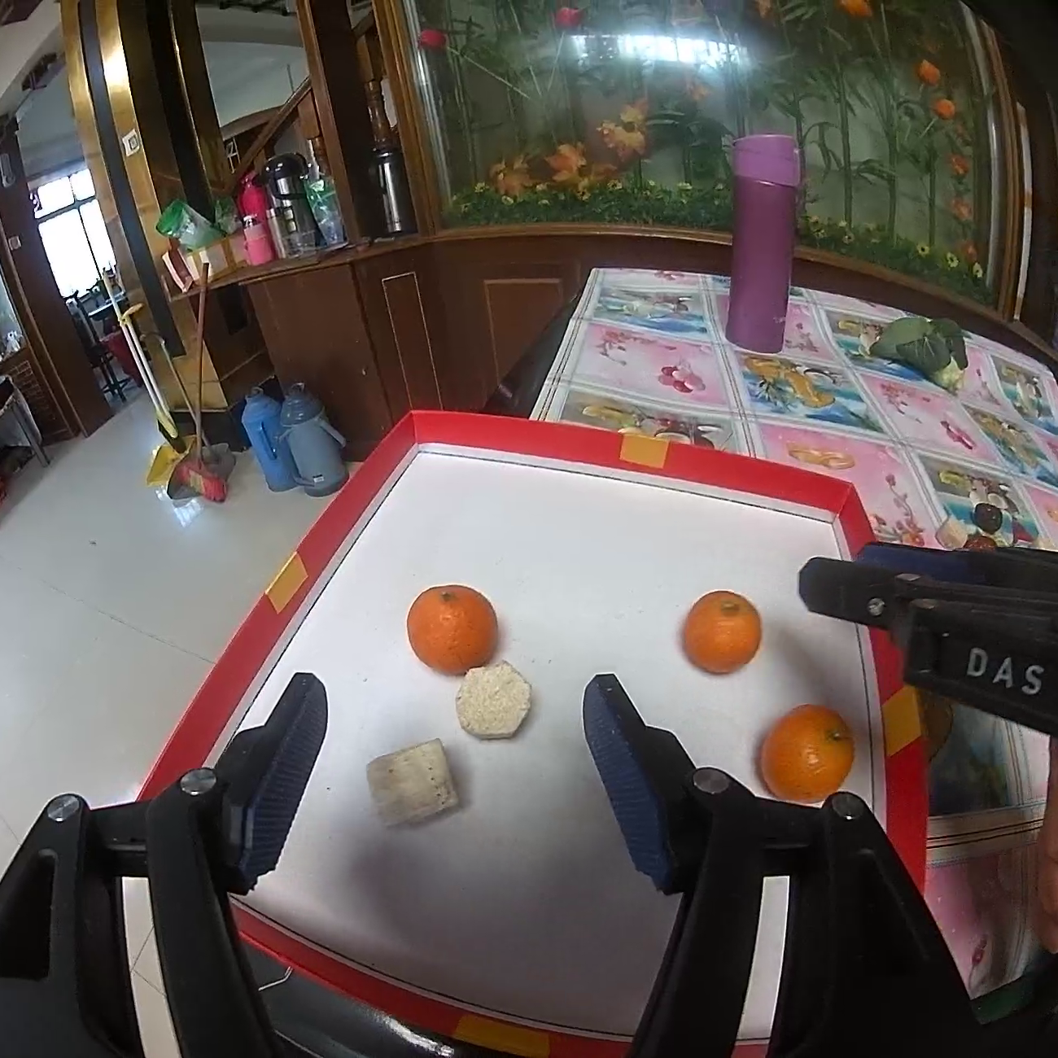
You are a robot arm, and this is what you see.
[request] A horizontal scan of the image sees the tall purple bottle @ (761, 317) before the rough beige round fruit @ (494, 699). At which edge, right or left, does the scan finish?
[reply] left
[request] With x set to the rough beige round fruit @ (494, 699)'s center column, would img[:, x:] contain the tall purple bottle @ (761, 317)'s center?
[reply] yes
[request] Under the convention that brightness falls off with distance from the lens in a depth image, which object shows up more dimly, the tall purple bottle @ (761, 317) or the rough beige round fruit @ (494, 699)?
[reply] the tall purple bottle
